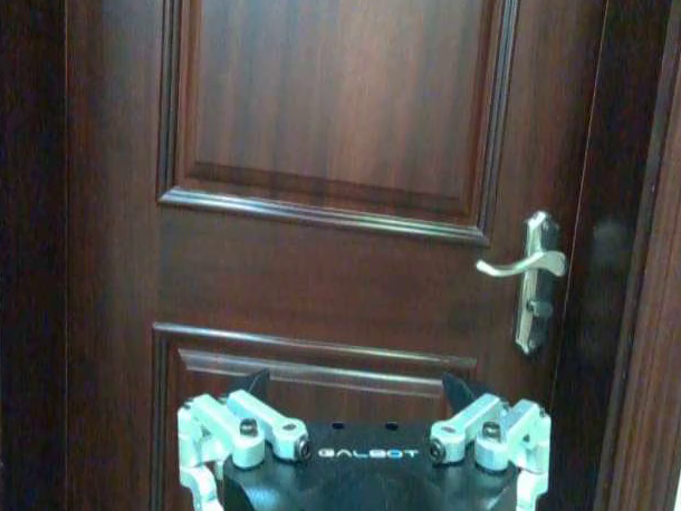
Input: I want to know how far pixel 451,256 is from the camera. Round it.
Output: About 48 centimeters from the camera.
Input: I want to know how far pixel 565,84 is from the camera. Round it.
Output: About 47 centimeters from the camera.
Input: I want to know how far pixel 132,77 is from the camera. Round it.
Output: About 44 centimeters from the camera.
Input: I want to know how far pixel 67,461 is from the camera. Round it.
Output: About 48 centimeters from the camera.
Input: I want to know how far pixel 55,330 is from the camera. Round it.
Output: About 44 centimeters from the camera.
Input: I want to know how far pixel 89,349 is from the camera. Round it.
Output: About 47 centimeters from the camera.
